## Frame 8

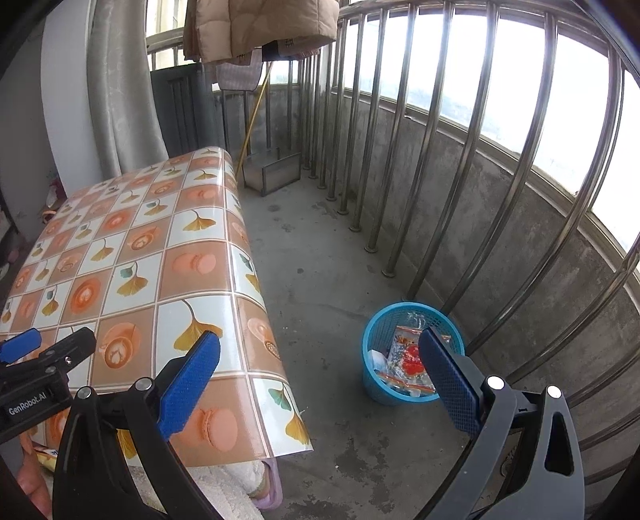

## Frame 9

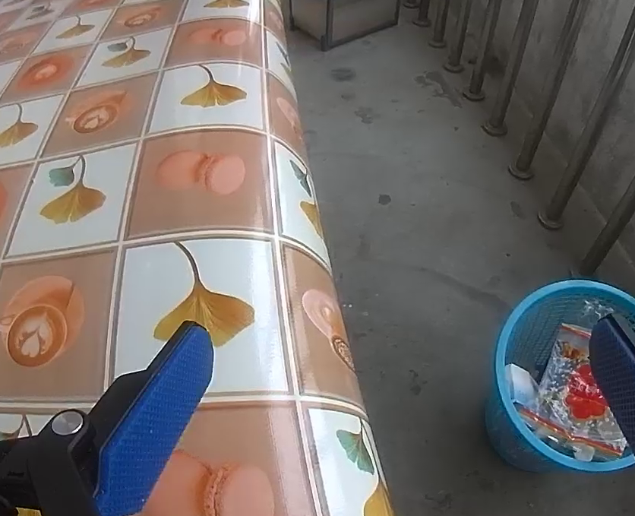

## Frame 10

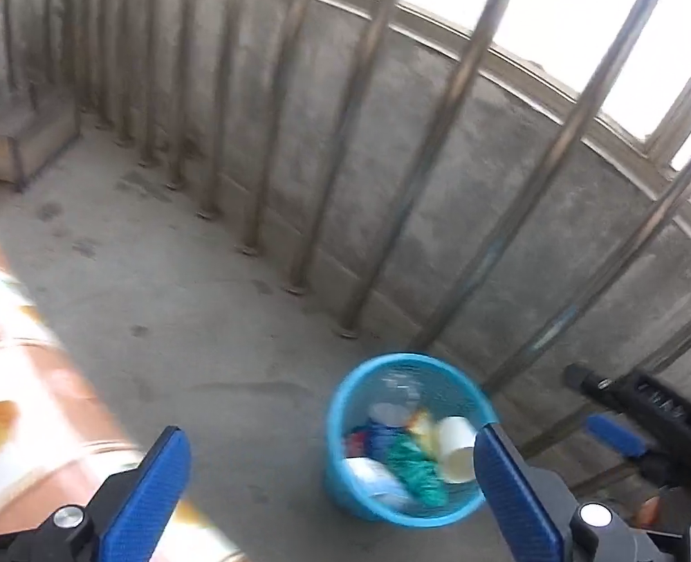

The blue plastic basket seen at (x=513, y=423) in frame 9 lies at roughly 0.44 m from the camera.
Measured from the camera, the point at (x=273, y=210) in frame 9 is 0.29 m away.
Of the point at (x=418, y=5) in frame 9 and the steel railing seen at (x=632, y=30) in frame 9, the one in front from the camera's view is the steel railing seen at (x=632, y=30) in frame 9.
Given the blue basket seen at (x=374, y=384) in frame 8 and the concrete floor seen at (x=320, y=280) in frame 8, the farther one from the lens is the concrete floor.
